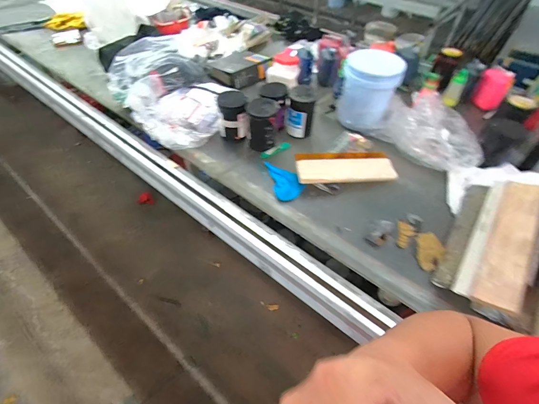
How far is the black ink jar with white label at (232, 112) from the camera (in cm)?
104.7
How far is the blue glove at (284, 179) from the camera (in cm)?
96.4
